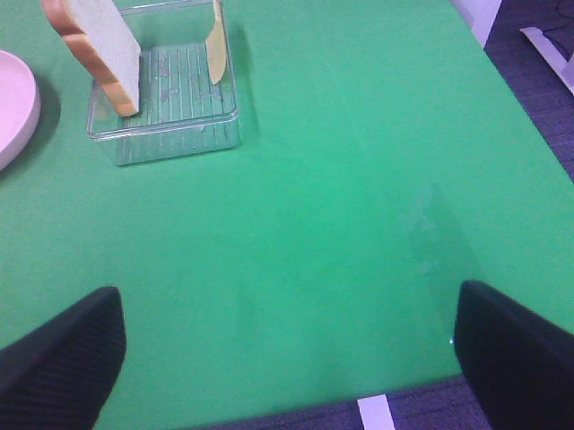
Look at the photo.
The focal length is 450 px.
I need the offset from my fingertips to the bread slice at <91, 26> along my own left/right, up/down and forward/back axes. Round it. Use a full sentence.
The move that takes the tool tip to the bread slice at <91, 26>, in its own frame, is 16 cm left, 7 cm up and 32 cm forward.
